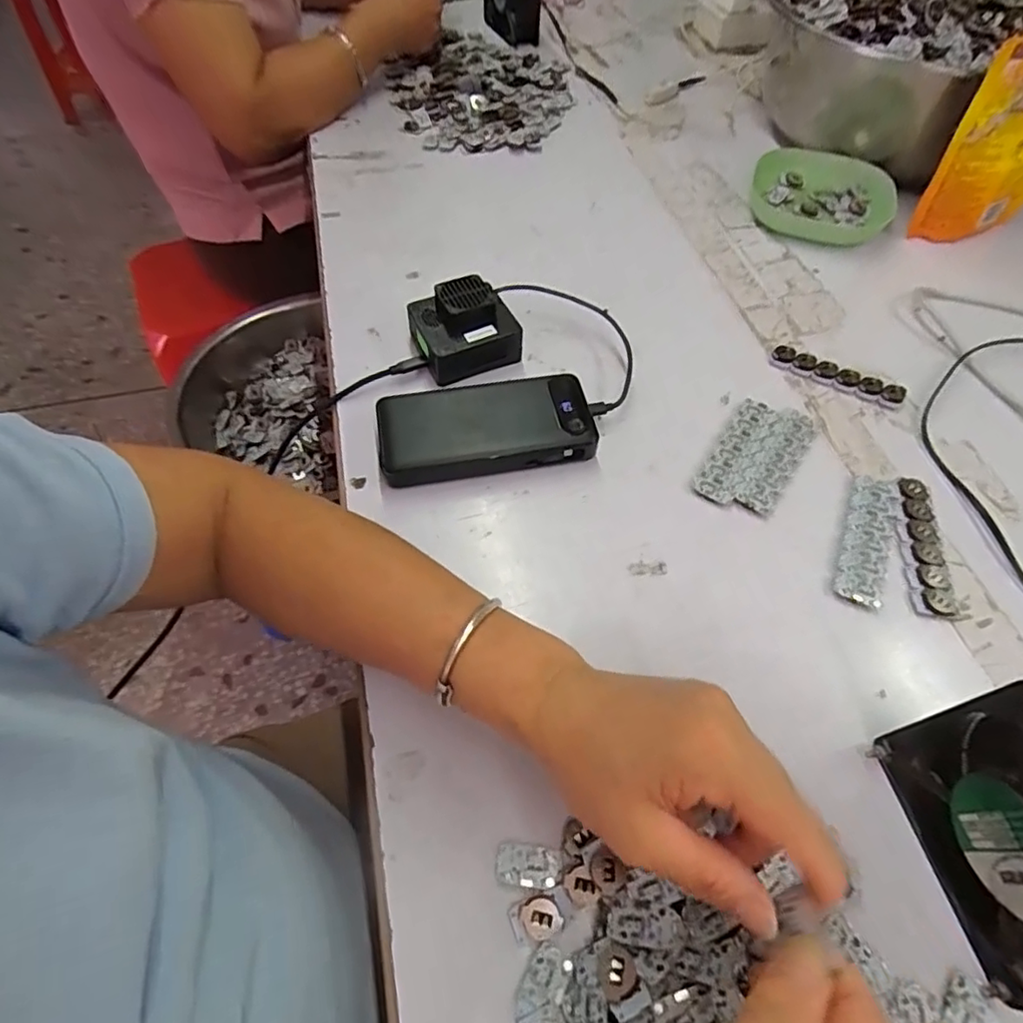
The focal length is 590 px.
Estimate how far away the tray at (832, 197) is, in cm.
62.6
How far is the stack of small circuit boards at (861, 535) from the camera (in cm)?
40.3
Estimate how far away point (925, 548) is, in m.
0.40
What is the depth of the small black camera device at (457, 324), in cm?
47.9
